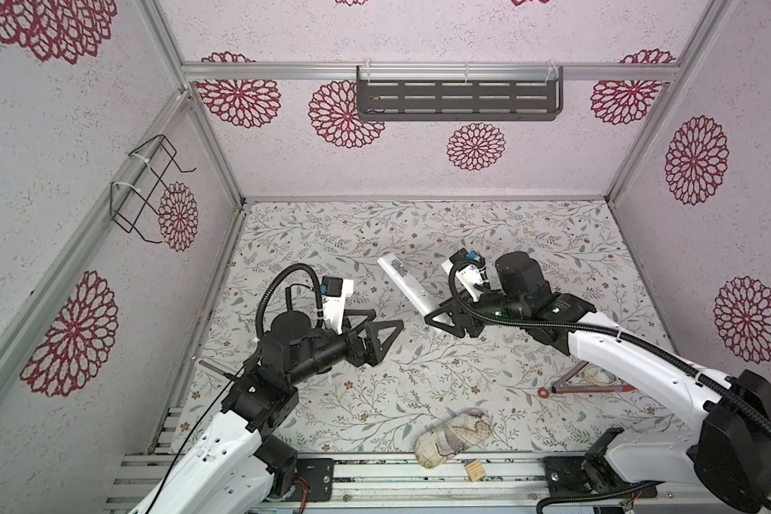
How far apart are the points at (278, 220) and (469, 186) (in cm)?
60.0
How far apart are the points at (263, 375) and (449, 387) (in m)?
0.430
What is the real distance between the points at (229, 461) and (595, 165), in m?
1.169
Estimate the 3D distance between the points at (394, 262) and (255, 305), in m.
0.443
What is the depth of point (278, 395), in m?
0.558
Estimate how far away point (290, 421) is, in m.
0.824
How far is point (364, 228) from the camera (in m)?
1.172
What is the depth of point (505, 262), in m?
0.670
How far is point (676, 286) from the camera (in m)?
1.004
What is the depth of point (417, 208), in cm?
121.8
